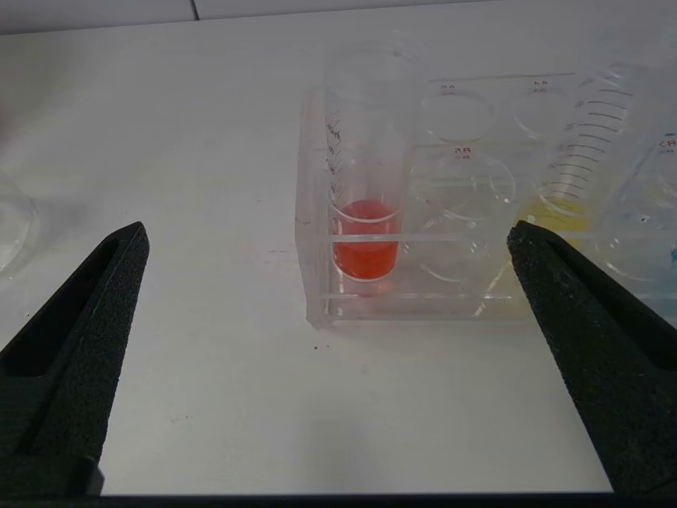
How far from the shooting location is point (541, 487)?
0.621 ft

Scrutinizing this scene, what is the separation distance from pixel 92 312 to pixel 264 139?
0.735 feet

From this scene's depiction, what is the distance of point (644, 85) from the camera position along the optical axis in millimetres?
302

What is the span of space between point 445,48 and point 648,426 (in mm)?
307

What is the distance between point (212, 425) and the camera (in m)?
0.200

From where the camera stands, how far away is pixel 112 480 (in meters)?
0.188

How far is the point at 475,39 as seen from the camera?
332mm

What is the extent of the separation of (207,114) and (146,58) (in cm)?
8.7

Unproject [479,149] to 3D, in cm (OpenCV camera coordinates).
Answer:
(8.2, -6.1, 27.4)

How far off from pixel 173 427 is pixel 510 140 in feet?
0.796

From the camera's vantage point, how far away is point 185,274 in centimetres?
24.0

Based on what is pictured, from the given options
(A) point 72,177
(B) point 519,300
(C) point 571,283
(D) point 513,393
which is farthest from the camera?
(A) point 72,177

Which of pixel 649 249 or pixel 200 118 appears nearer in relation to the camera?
pixel 649 249

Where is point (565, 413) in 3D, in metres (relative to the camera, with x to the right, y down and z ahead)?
(0.096, 0.068, 0.204)

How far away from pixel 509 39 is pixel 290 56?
156mm

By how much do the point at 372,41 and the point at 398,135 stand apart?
0.336 feet

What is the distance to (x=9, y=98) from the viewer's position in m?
0.316

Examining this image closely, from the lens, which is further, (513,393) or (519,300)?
(519,300)

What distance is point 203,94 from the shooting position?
312 millimetres

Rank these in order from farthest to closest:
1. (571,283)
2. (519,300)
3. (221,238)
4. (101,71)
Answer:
(101,71)
(221,238)
(519,300)
(571,283)

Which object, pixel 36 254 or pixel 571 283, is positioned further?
pixel 36 254

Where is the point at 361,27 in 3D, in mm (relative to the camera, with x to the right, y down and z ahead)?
(17, -171, 344)

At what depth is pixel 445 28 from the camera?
0.340 m
